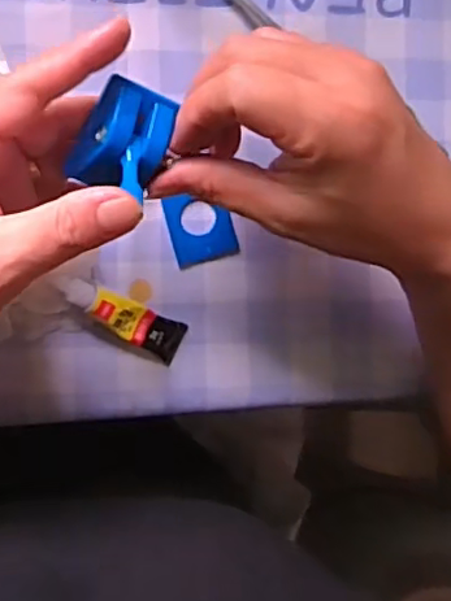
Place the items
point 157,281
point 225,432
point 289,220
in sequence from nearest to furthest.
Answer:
point 289,220, point 157,281, point 225,432

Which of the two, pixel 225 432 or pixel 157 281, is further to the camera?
pixel 225 432

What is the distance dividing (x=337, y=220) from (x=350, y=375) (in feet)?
0.443

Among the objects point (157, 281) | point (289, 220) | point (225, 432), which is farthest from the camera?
point (225, 432)

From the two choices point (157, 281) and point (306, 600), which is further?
point (157, 281)

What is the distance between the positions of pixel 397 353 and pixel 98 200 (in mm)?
203

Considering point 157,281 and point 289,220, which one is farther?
point 157,281

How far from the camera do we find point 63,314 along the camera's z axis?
0.338 meters

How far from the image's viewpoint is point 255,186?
0.908ft

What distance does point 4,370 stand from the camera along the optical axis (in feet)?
1.112

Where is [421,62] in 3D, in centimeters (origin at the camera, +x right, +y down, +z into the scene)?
(10.0, -12.2, 38.0)

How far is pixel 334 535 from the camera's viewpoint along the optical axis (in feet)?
2.576

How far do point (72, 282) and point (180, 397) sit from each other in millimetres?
81

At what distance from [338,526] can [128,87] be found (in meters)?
0.618

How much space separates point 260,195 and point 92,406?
0.461 feet

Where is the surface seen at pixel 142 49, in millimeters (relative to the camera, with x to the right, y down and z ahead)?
(-39, -120, 338)

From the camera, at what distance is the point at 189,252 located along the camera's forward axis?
0.357 meters

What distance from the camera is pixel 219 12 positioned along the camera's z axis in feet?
1.140

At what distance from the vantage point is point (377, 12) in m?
0.370

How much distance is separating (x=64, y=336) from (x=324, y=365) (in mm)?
130

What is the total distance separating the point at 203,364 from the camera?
0.366m

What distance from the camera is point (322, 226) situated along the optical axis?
10.80 inches

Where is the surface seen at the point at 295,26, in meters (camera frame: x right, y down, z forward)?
(0.035, -0.136, 0.356)
